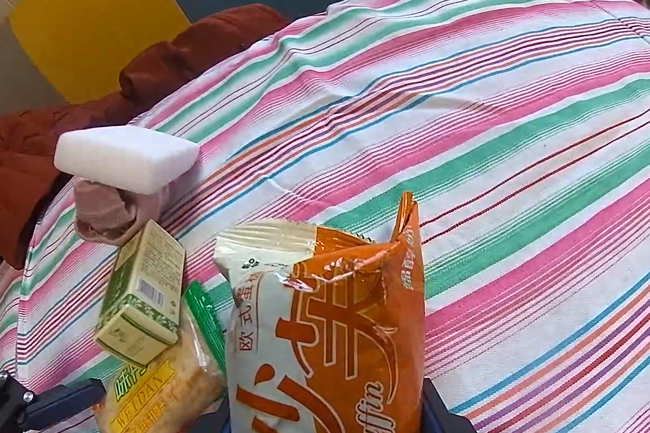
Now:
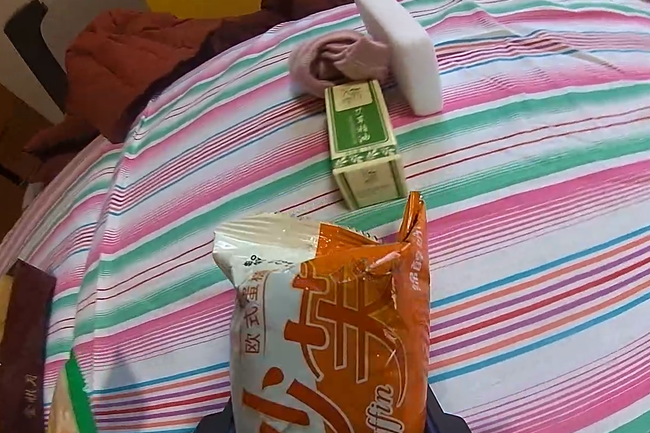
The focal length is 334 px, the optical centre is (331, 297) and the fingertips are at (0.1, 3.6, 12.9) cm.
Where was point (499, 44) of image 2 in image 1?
[319, 121]
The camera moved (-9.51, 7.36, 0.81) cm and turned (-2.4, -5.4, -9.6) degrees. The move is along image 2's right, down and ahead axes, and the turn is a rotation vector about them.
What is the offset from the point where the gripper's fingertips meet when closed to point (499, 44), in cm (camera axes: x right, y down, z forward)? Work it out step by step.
In image 1: (319, 121)
Lens distortion: too large to triangulate
Depth ~ 16.7 cm
Right of the camera ~ 12.3 cm
Down from the camera ~ -18.5 cm
Offset = (right, down, depth) - fingertips = (12.3, -18.5, 16.7) - (0.1, 3.6, 12.9) = (12.2, -22.1, 3.8) cm
Is that point where the fingertips would close? no
